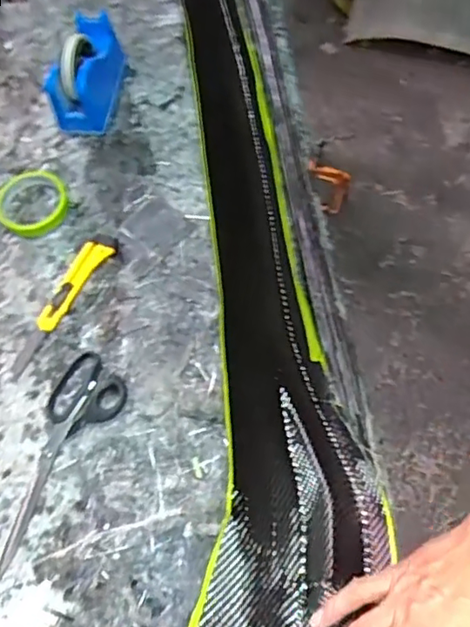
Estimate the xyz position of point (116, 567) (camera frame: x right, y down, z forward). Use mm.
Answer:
(-120, 256, 596)

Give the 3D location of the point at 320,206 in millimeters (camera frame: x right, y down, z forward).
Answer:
(123, -152, 830)

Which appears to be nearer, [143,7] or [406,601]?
[406,601]

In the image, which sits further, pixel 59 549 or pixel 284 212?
pixel 284 212

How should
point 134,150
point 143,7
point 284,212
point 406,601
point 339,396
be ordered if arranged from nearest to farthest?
point 406,601 → point 339,396 → point 284,212 → point 134,150 → point 143,7

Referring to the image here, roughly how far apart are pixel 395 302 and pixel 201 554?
44.89 inches

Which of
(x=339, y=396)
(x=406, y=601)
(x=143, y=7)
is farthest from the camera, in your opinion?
(x=143, y=7)

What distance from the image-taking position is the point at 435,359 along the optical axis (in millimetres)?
1511

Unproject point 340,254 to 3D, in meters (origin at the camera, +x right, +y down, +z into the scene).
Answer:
(0.301, -0.167, 1.652)

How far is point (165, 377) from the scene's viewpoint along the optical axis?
2.227 feet

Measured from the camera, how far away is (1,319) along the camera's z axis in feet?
2.385

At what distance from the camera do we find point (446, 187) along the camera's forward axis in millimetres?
1812

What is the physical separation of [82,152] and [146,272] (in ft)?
0.730

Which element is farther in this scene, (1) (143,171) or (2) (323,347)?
(1) (143,171)

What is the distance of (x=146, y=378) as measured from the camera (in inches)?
26.87

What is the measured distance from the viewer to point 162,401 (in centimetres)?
66.9

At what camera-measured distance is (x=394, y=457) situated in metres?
1.402

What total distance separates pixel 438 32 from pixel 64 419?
6.594 feet

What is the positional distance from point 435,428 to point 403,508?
0.706 feet

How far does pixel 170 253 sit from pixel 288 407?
0.922 feet

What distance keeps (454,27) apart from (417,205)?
2.427 ft

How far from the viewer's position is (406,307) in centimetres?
159.1

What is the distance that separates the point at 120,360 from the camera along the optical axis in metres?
0.698
